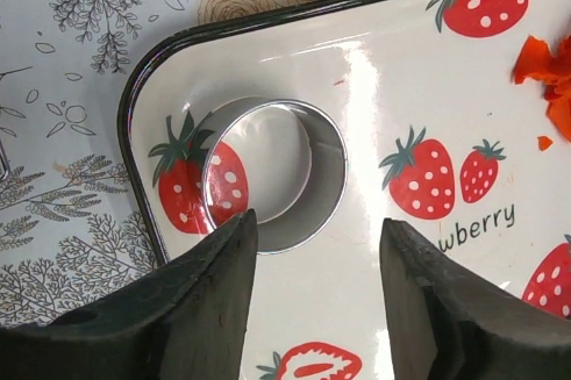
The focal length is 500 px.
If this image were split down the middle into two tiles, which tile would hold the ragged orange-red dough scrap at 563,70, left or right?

Right

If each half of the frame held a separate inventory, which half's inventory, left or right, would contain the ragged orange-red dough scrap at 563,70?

Right

